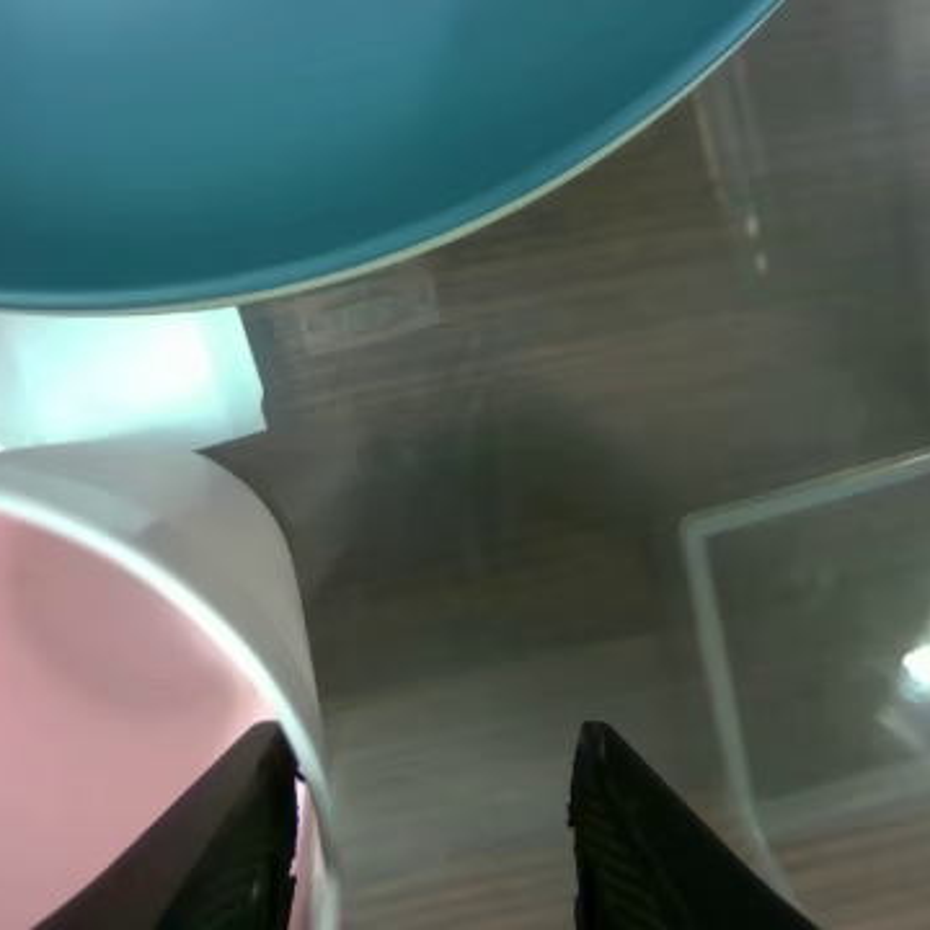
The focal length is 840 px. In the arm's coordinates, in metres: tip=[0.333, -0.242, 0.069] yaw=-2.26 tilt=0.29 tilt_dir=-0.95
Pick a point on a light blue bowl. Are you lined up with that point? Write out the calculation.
Light blue bowl: at (16, 153)
Going straight down, the gripper lands at: (407, 567)
Error right in the image ≈ -0.058 m
Error up in the image ≈ 0.072 m
Image right, in the arm's axes = (cos(yaw), sin(yaw)) = (cos(-2.26), sin(-2.26)) = (-0.636, -0.772)
Image up, in the arm's axes = (-sin(yaw), cos(yaw)) = (0.772, -0.636)
Move = error right × image right + error up × image up = -0.058 × (-0.636, -0.772) + 0.072 × (0.772, -0.636) = (0.092, -0.001) m
New position = tip + move = (0.333, -0.242) + (0.092, -0.001) = (0.425, -0.243) m
Distance to move = √(0.092² + (-0.001)²) = 0.092 m
Lined up (within 0.02 m)? 0.092 ≥ 0.02, so no
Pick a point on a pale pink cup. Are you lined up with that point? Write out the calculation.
Pale pink cup: at (40, 616)
Going straight down, the gripper lands at: (407, 567)
Error right in the image ≈ -0.065 m
Error up in the image ≈ -0.003 m
Image right, in the arm's axes = (cos(yaw), sin(yaw)) = (cos(-2.26), sin(-2.26)) = (-0.636, -0.772)
Image up, in the arm's axes = (-sin(yaw), cos(yaw)) = (0.772, -0.636)
Move = error right × image right + error up × image up = -0.065 × (-0.636, -0.772) + (-0.003) × (0.772, -0.636) = (0.039, 0.052) m
New position = tip + move = (0.333, -0.242) + (0.039, 0.052) = (0.372, -0.190) m
Distance to move = √(0.039² + 0.052²) = 0.065 m
Lined up (within 0.02 m)? 0.065 ≥ 0.02, so no
